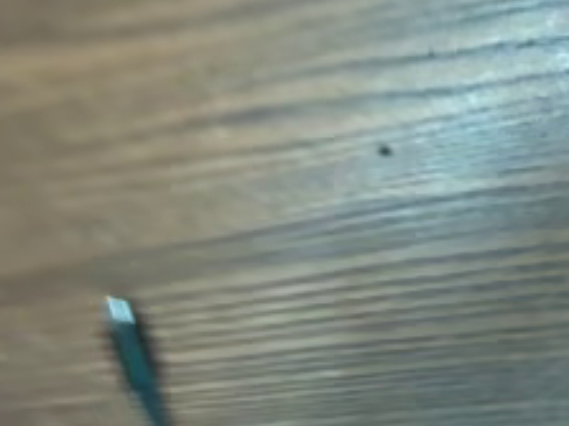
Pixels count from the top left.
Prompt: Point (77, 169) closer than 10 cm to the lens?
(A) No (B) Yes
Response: A

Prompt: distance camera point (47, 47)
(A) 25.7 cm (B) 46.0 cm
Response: A

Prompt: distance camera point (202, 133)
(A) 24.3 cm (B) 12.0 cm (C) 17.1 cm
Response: A

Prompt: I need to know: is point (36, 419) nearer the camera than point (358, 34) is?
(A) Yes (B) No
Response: B

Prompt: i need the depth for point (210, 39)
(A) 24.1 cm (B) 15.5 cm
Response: A

